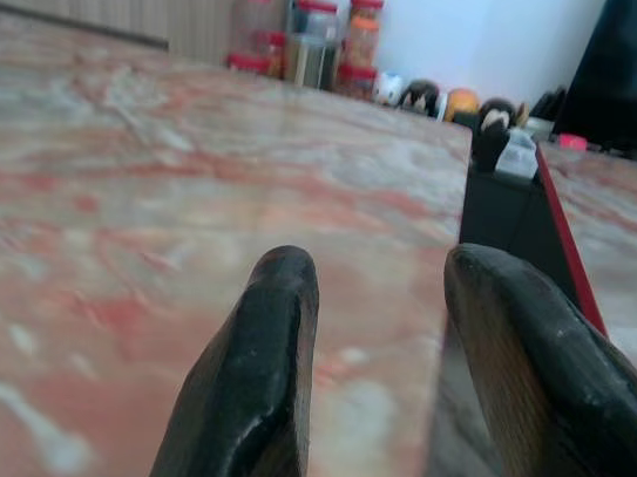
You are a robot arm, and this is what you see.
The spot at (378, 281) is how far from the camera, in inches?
12.6 inches
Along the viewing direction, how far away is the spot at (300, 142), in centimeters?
54.2 centimeters
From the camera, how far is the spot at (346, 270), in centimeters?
32.7 centimeters
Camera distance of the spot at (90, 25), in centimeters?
102.6 centimeters
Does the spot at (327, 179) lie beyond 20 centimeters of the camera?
yes
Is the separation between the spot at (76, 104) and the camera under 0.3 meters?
no
